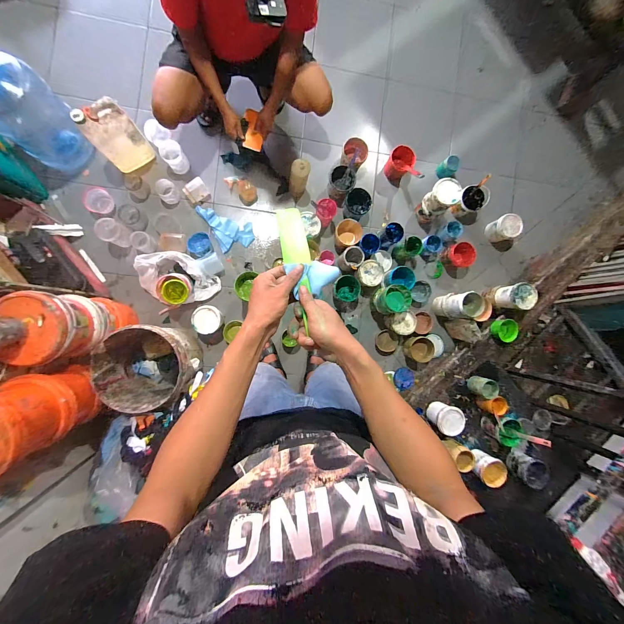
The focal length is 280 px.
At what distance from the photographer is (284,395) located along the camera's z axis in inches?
24.91

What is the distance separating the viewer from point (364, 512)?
0.696 ft

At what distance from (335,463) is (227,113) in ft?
4.658

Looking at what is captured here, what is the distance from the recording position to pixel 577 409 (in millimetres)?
1162

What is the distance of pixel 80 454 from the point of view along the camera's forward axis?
1070mm

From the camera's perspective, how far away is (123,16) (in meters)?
1.618

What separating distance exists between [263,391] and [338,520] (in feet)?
1.525

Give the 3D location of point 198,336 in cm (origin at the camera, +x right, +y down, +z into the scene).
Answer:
(-55.5, 11.9, 137.9)

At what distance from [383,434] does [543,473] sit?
1.472 meters

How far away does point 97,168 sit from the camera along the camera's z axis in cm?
135.3

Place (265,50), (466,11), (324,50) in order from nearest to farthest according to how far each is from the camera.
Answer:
(265,50), (466,11), (324,50)

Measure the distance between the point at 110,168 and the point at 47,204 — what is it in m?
0.346

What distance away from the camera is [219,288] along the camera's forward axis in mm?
1396

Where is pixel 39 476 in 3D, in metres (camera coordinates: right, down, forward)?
(-0.878, 0.532, 0.913)

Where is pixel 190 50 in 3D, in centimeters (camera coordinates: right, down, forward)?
(-42.2, -91.1, 98.4)

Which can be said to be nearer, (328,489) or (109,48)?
(328,489)

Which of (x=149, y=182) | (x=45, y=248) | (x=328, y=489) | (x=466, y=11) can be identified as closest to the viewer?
(x=328, y=489)

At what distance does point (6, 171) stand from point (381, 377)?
1726mm

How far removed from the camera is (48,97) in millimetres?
1100

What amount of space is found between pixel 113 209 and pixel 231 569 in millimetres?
1541

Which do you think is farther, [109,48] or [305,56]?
[109,48]

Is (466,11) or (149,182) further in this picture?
(466,11)

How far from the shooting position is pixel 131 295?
1384 mm
